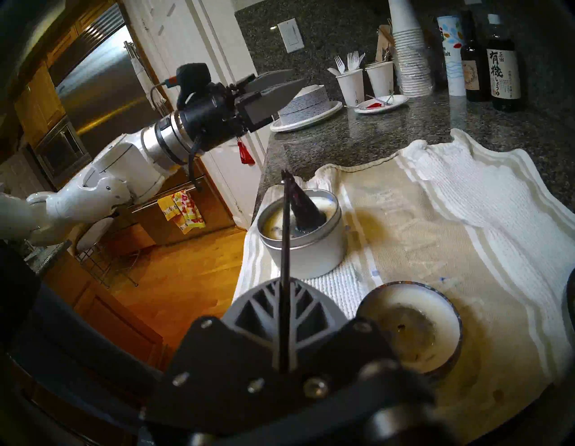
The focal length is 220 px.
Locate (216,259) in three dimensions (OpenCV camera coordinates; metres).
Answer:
(-0.568, 0.319, 1.813)

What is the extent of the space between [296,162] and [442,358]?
42.8 cm

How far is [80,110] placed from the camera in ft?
4.903

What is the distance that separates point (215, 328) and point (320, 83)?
96.2cm

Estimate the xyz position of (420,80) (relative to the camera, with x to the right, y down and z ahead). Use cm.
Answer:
(38.9, -40.0, 54.5)

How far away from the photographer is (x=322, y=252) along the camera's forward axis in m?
0.185

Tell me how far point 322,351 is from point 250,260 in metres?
0.195

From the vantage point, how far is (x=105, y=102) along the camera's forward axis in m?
1.466

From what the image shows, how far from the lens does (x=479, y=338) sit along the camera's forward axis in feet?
0.359

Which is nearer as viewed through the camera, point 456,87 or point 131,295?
point 456,87

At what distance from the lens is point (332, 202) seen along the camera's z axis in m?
0.203

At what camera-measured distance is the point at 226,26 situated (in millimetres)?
763

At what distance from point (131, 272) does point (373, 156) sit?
2.595m

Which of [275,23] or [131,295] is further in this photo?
[131,295]

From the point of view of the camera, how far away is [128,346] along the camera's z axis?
0.977 meters

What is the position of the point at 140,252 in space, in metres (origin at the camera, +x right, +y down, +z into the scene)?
(-1.671, 0.360, 2.389)

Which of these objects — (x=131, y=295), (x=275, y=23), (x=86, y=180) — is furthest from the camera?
(x=131, y=295)

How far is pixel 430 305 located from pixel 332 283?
0.274ft

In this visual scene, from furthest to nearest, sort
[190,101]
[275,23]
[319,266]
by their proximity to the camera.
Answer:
[275,23]
[190,101]
[319,266]

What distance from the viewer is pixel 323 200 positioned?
0.706 ft

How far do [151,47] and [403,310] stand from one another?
1869 millimetres

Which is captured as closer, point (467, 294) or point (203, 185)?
point (467, 294)

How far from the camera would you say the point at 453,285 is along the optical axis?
0.473 feet
